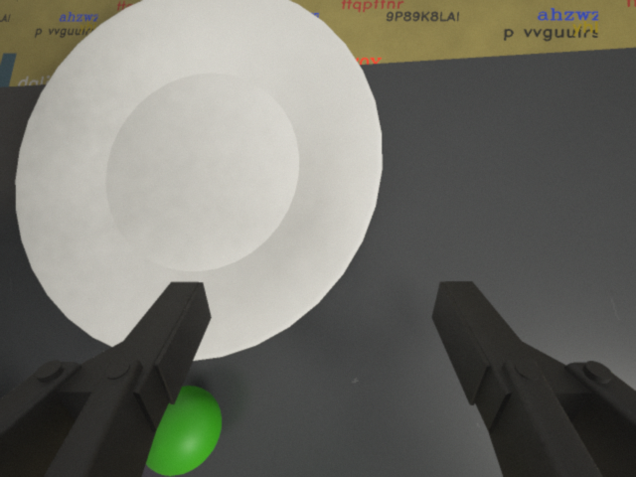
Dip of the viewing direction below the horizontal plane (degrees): 80
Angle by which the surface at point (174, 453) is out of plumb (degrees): 67
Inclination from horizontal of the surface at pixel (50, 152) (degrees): 19
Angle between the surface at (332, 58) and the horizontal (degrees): 19
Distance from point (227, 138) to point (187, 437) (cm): 17
